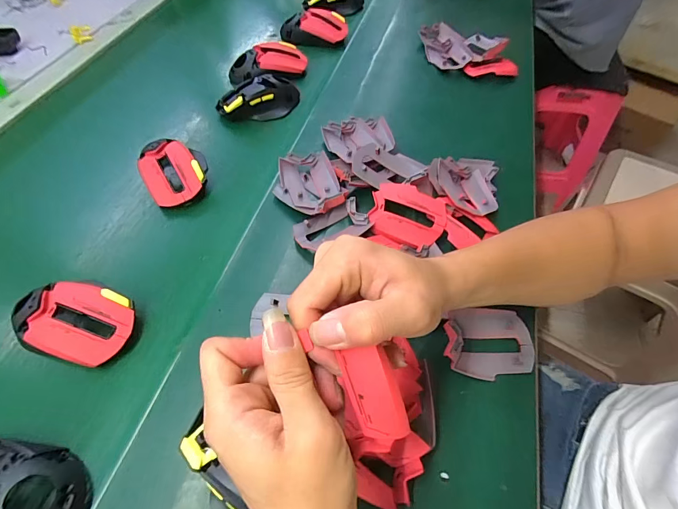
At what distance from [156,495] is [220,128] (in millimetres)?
420

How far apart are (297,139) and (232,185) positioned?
109 millimetres

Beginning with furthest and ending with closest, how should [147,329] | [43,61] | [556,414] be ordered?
[43,61], [556,414], [147,329]

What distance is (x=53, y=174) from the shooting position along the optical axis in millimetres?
532

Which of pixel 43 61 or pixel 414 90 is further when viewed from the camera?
pixel 43 61

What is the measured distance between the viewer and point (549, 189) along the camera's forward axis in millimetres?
1164

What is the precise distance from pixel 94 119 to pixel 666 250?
71.9 cm

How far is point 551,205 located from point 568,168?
0.123 metres

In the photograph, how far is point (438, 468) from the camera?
10.86 inches

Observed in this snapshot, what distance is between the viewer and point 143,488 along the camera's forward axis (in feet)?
0.855

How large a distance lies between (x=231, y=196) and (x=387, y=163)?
18.8 cm

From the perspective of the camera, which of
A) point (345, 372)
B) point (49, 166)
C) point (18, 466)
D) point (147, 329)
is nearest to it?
point (345, 372)

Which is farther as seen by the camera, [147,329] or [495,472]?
[147,329]

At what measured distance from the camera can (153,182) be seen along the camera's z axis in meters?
0.411

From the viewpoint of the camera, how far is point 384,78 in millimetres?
561

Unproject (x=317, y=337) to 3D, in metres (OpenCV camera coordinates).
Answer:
(-0.011, 0.043, 0.191)

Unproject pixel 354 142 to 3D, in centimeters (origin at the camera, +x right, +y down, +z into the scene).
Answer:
(2.0, -13.9, 45.5)

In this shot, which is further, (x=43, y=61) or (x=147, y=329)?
(x=43, y=61)

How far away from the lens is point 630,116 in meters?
1.278

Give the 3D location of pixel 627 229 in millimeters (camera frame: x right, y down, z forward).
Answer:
(241, -21, 307)

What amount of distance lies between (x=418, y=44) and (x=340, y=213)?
41.0 cm

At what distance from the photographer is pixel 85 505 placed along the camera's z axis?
0.258 m

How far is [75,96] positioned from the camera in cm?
54.3
